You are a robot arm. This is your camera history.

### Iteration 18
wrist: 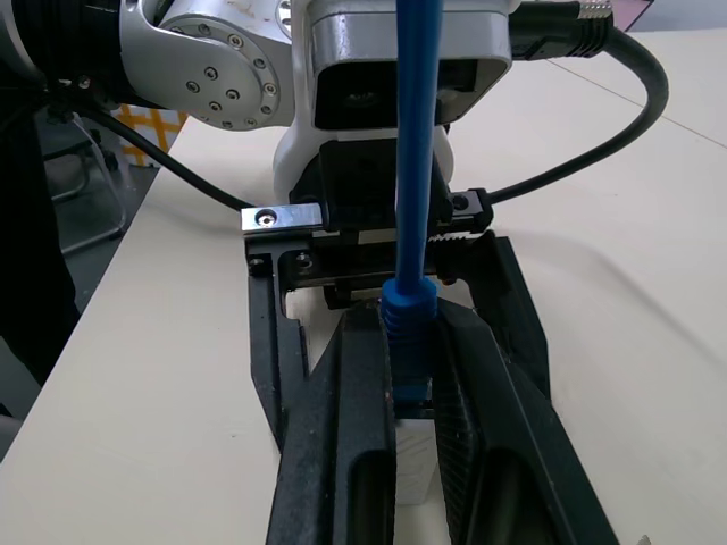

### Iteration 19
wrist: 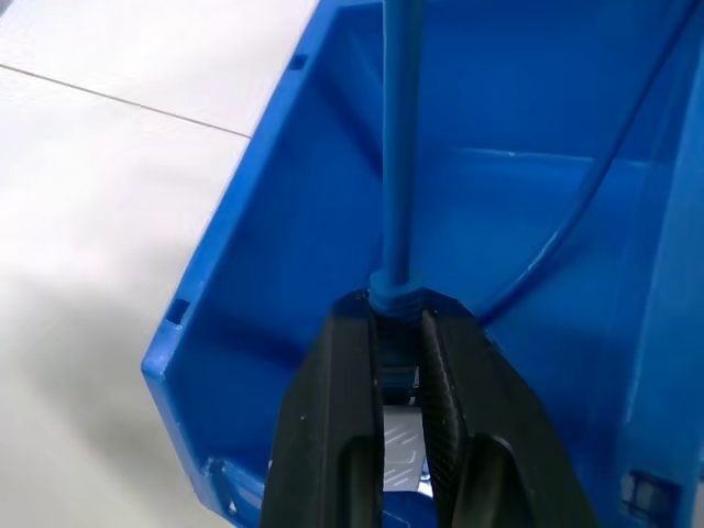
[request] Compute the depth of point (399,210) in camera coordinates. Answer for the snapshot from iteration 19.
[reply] 76 mm
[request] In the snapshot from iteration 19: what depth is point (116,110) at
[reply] 399 mm
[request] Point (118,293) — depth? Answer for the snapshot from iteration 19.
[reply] 299 mm
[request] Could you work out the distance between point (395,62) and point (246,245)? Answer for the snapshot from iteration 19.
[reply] 96 mm
